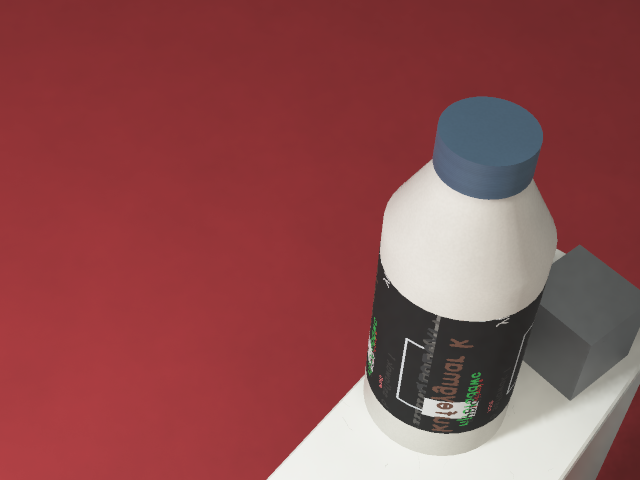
Prompt: For this image, determine the depth of pixel (282, 456).
A) 9.7 in B) 15.2 in C) 23.9 in D) 6.2 in
Response: C

Prompt: how far away is the cube at (582, 322) from the camera in this shot
A) 29.0 in B) 14.6 in
Response: B

Prompt: is the camera less than 44 in away from pixel (473, 77)
A) No B) Yes
Response: B

Prompt: depth check: pixel (386, 149) vs the bottle at (459, 281), which is farther
A) pixel (386, 149) B) the bottle at (459, 281)
Response: A

Prompt: What's the depth to pixel (579, 465)?
A) 40.0 in B) 18.3 in
Response: B

